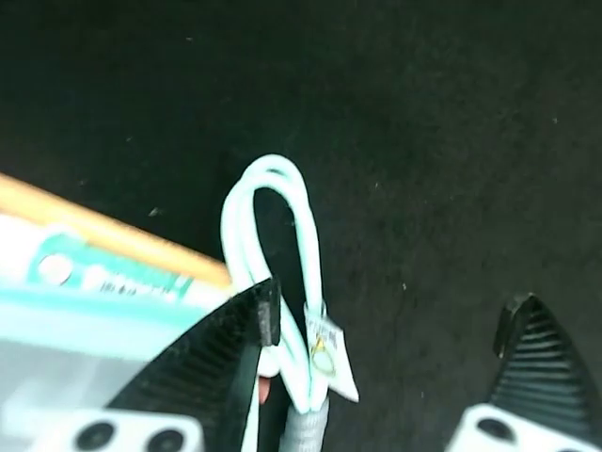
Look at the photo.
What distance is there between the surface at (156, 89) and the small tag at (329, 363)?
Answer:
about 0.123 m
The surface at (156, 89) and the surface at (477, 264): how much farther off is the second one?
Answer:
about 0.025 m
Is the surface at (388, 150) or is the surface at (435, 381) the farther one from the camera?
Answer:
the surface at (435, 381)
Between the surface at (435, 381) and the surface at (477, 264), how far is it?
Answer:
about 0.058 m
